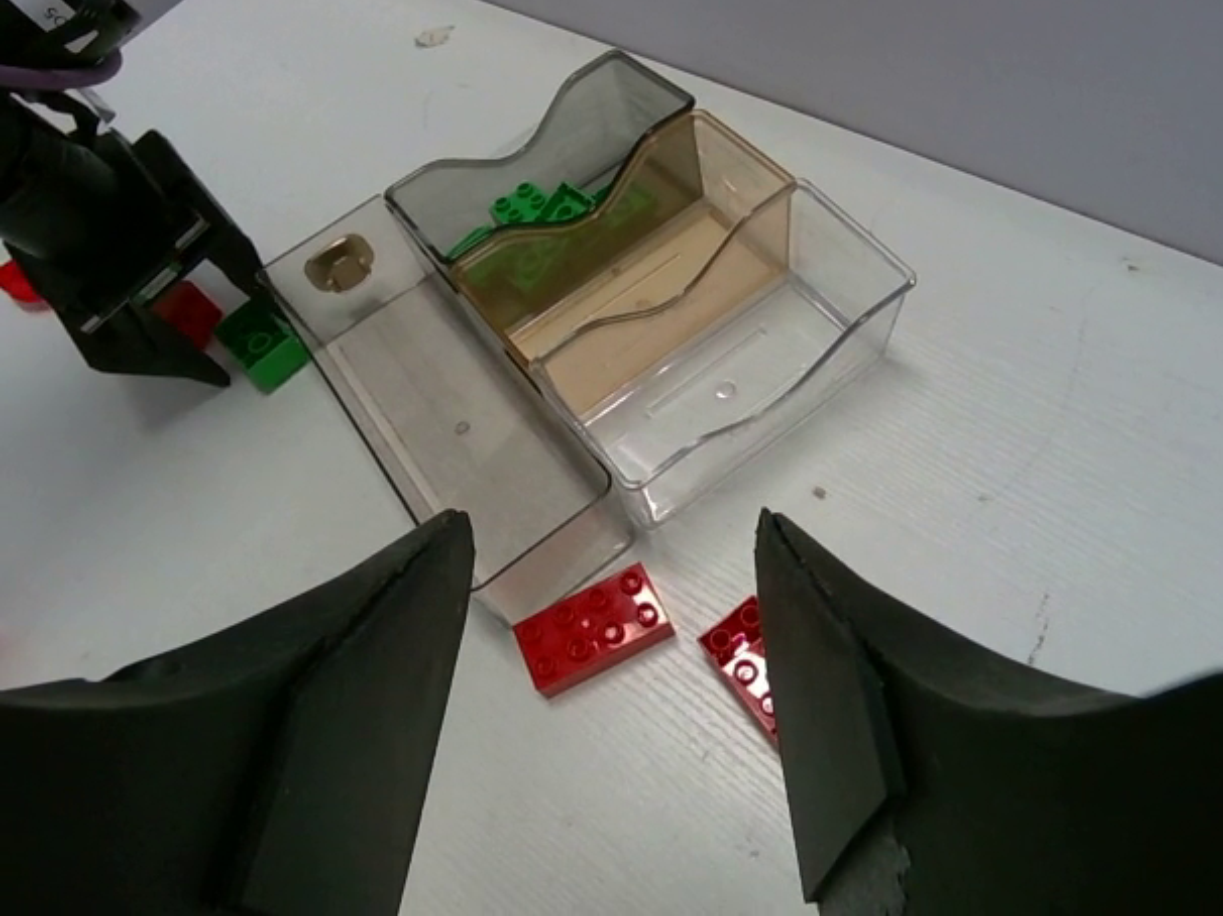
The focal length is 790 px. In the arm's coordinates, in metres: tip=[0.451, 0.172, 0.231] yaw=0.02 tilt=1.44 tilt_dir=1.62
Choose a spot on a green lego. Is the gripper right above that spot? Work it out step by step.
Green lego: pixel (253, 331)
Where the gripper would land: (710, 747)
Offset right in the image ≈ -0.255 m
Offset up in the image ≈ 0.226 m
Image right, in the arm's axes = (cos(yaw), sin(yaw)) = (cos(0.02), sin(0.02)) = (1.000, 0.020)
Image up, in the arm's axes = (-sin(yaw), cos(yaw)) = (-0.020, 1.000)
Move = offset right * image right + offset up * image up = -0.255 * (1.000, 0.020) + 0.226 * (-0.020, 1.000) = (-0.260, 0.221) m
New position = tip + move = (0.451, 0.172) + (-0.260, 0.221) = (0.191, 0.393) m
Length of the move = sqrt((-0.260)^2 + 0.221^2) = 0.341 m
Lined up (within 0.02 m)? 0.341 >= 0.02, so no
